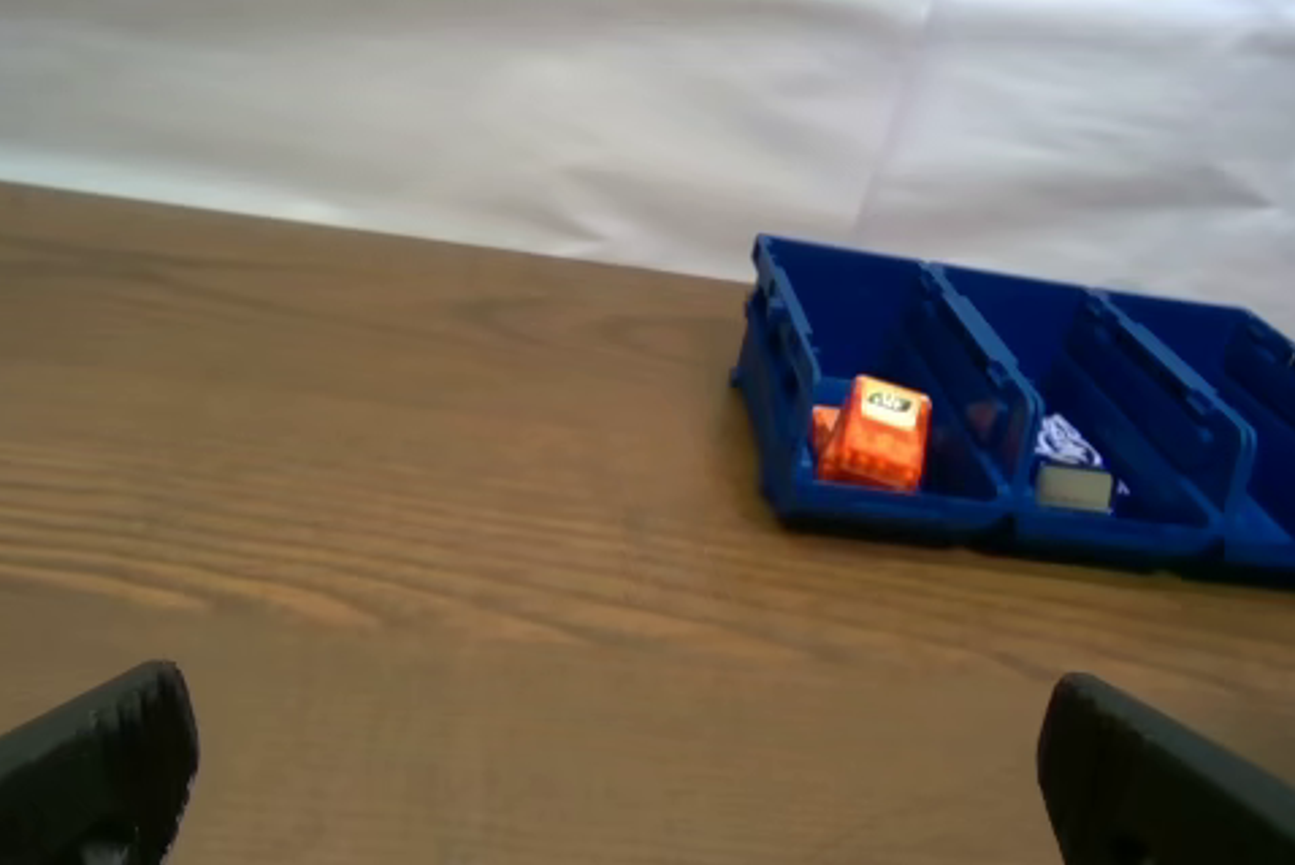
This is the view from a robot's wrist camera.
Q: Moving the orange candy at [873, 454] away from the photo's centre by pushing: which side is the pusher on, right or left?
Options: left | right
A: left
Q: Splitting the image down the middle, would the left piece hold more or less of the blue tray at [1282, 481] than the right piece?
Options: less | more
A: less
